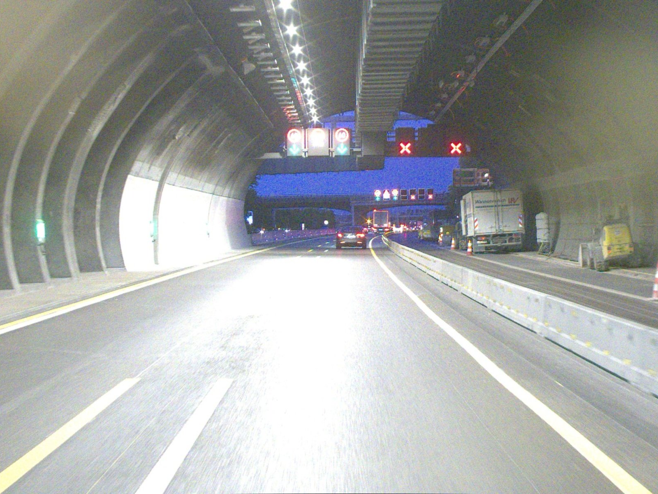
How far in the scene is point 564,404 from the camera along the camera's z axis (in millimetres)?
11992

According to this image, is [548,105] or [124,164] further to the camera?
[548,105]

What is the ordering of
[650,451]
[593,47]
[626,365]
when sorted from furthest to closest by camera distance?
[593,47] → [626,365] → [650,451]

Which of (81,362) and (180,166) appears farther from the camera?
(180,166)

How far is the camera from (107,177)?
39395 mm

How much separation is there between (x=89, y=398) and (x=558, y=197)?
195 feet

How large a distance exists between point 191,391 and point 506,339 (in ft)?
23.4

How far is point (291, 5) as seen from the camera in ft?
127

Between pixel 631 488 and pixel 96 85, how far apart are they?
25.0 meters

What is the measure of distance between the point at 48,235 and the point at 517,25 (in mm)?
17187

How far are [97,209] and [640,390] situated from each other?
2810cm

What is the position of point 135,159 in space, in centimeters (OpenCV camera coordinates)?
(-596, -266, 4343)

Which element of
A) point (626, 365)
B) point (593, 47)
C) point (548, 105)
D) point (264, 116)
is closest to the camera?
point (626, 365)

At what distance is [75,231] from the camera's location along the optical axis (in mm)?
34910

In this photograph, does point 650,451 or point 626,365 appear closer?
point 650,451

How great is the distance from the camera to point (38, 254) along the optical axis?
1249 inches

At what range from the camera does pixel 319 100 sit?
6838 centimetres

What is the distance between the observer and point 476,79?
2270 inches

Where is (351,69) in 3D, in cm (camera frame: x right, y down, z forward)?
(97, -743, 5956)

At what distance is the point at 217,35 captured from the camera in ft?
121

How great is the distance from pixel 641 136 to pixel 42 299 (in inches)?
975

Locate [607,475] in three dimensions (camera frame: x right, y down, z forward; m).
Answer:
(1.67, 1.37, 8.46)

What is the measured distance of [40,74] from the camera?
93.3 ft
